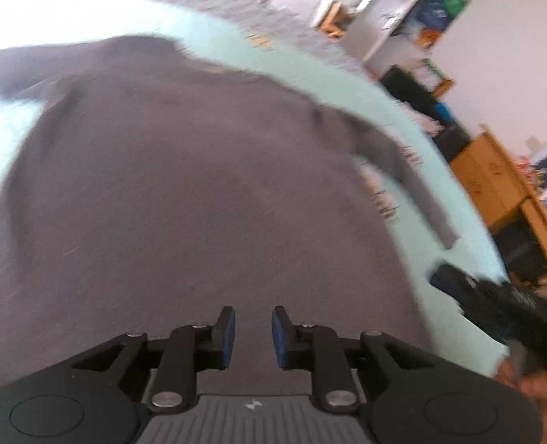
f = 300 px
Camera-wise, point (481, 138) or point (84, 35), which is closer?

point (84, 35)

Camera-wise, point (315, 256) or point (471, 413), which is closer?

point (471, 413)

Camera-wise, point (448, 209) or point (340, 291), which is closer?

point (340, 291)

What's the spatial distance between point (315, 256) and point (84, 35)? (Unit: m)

0.459

